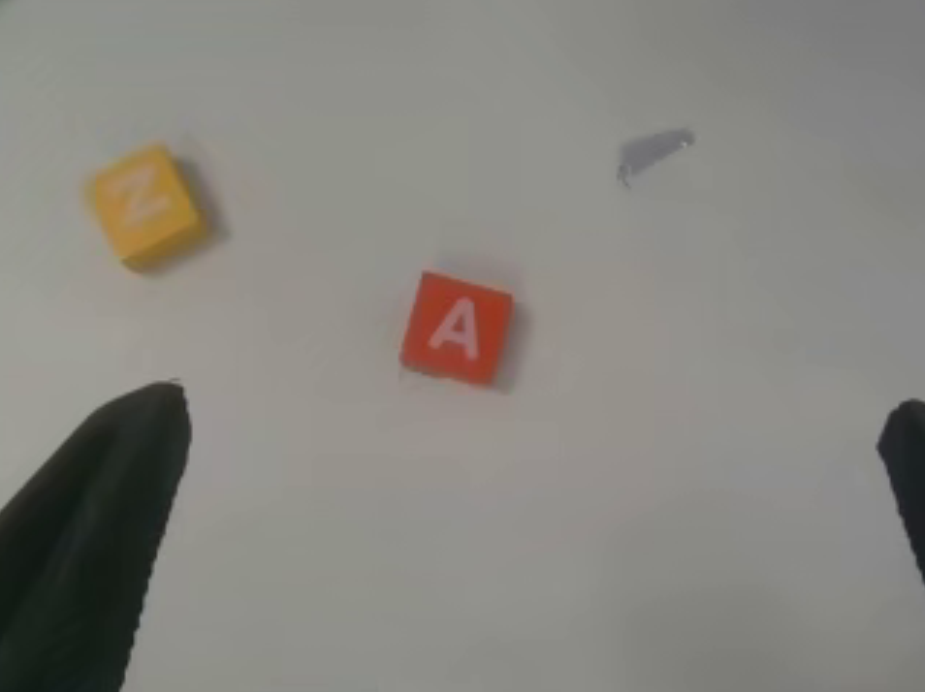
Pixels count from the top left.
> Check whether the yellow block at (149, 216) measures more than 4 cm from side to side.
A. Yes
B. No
B. No
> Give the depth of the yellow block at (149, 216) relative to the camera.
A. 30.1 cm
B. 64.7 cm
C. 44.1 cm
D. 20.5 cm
A. 30.1 cm
